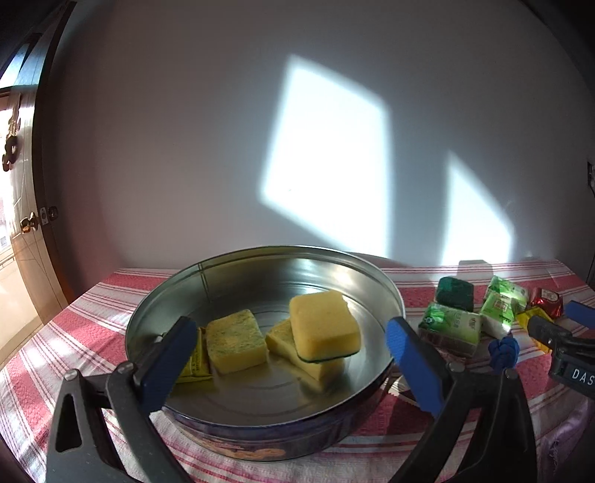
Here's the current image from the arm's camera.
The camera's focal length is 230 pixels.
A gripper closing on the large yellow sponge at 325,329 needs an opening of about 5.1cm.
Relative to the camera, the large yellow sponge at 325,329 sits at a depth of 16.4cm.
